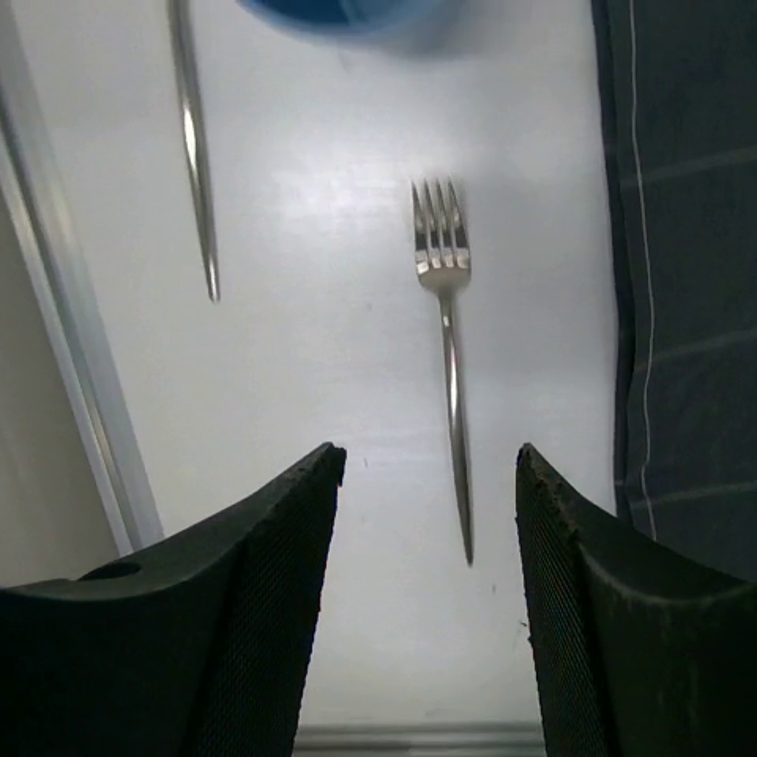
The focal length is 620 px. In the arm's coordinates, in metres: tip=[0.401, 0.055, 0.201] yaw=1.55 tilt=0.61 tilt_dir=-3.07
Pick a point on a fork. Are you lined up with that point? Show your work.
Fork: pixel (442, 240)
Spot straight below the gripper: (461, 320)
Offset right in the image: about -0.010 m
Offset up in the image: about 0.041 m
Image right, in the arm's axes = (cos(yaw), sin(yaw)) = (cos(1.55), sin(1.55)) = (0.021, 1.000)
Image up, in the arm's axes = (-sin(yaw), cos(yaw)) = (-1.000, 0.021)
Move = offset right * image right + offset up * image up = -0.010 * (0.021, 1.000) + 0.041 * (-1.000, 0.021) = (-0.041, -0.009) m
Goal = tip + move = (0.401, 0.055) + (-0.041, -0.009) = (0.360, 0.046) m
Distance to move = sqrt((-0.041)^2 + (-0.009)^2) = 0.042 m
Lined up (within 0.02 m)? 0.042 >= 0.02, so no
